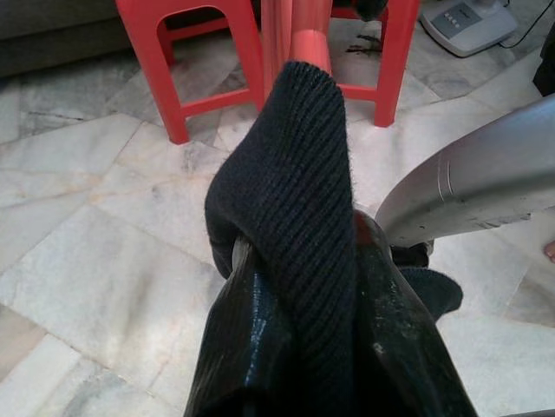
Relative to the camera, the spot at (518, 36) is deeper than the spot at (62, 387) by 30.8cm.
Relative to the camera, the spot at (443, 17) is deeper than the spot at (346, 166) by 104.4cm.
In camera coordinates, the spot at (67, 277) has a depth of 90.1cm.
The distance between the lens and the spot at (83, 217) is 96.4cm.
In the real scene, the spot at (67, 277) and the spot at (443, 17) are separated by 133.7cm, point to point.
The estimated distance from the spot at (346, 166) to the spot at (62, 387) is 99.0cm.
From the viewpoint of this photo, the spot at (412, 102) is 103.4cm away.
